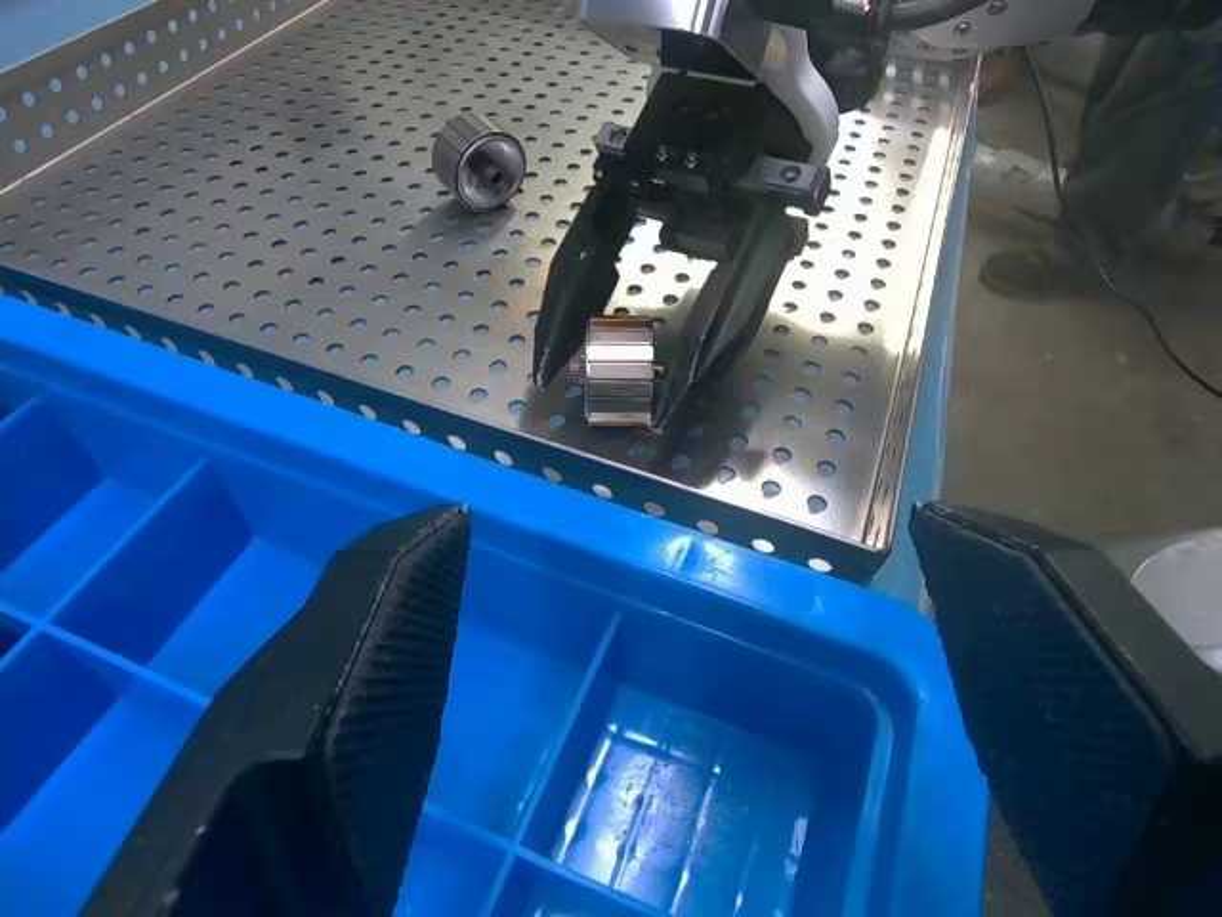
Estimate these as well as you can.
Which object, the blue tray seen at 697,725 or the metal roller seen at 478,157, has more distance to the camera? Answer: The farther one is the metal roller.
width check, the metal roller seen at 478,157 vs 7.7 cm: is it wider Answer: no
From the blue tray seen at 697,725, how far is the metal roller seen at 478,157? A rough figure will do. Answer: That's roughly 25 cm.
